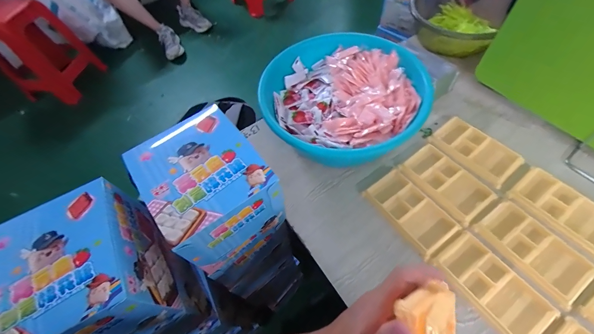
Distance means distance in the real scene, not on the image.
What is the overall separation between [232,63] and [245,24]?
0.260 metres

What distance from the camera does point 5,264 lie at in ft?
0.997

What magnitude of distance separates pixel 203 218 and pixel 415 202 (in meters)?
0.323

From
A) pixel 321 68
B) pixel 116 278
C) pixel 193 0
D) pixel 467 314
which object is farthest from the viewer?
pixel 193 0

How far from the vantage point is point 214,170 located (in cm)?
35.0

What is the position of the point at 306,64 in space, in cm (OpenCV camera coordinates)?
(2.0, -20.3, 54.9)

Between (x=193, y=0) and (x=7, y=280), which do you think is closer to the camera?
(x=7, y=280)

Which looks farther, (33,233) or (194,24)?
(194,24)

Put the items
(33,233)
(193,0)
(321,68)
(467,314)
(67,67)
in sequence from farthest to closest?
(193,0) > (67,67) > (321,68) > (467,314) > (33,233)

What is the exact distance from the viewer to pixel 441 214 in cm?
43.2

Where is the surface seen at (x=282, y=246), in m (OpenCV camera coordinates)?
(-0.028, 0.156, 0.547)

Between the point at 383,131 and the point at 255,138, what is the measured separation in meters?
0.252

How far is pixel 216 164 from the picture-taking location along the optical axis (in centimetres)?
35.4

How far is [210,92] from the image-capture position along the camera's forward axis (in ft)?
6.178

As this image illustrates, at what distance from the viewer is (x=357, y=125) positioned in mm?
449

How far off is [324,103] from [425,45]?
331 millimetres

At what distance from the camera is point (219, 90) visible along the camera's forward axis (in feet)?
6.291

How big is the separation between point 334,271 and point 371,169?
18.7cm

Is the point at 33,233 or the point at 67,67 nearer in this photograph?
the point at 33,233

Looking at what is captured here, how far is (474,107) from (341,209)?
0.344 metres

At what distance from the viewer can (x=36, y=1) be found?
3.422 feet

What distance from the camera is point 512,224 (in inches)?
16.41

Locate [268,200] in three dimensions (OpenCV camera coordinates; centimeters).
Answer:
(-3.8, 4.5, 36.7)
